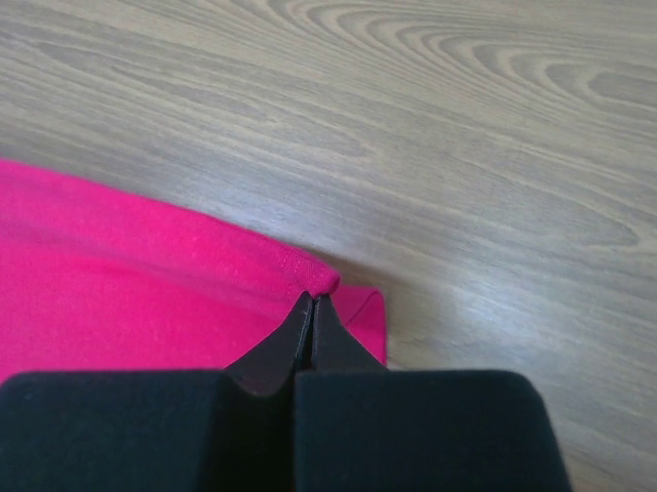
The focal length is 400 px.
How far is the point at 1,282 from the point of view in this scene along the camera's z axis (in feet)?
0.938

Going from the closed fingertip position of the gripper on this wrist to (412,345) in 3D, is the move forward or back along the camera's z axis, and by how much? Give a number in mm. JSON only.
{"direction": "forward", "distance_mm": 79}

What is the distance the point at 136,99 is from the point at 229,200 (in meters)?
0.106

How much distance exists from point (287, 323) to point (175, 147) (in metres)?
0.205

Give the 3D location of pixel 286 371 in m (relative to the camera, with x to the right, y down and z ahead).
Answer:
(-0.009, 0.024, 0.079)

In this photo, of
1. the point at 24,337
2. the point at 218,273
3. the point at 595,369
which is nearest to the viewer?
the point at 595,369

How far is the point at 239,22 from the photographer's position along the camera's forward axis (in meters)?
0.269

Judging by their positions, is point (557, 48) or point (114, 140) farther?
point (114, 140)

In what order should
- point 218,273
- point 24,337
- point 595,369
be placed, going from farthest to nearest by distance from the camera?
point 24,337, point 218,273, point 595,369

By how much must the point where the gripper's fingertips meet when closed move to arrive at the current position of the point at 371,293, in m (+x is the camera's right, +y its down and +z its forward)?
(0.029, 0.006, 0.082)

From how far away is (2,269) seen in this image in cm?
28.7

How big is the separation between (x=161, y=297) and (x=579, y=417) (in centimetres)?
25.2

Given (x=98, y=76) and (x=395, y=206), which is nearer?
(x=395, y=206)

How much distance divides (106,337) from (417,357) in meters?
0.203

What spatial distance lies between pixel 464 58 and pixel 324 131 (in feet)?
0.302

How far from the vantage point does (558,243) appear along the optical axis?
0.707 ft

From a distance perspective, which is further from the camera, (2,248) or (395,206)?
(2,248)

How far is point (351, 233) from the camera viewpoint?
9.48 inches

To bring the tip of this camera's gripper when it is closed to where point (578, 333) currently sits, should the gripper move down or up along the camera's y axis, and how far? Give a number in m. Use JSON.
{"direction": "down", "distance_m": 0.025}

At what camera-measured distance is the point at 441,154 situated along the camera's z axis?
0.233 m

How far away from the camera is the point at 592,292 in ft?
0.689

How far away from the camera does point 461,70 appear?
234mm

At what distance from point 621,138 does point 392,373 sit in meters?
0.243

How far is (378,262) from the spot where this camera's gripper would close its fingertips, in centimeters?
9.4

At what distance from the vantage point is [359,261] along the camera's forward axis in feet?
0.782

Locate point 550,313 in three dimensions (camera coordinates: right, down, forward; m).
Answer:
(0.117, 0.035, 0.214)

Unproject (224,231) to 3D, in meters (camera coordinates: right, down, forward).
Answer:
(-0.067, -0.011, 0.252)
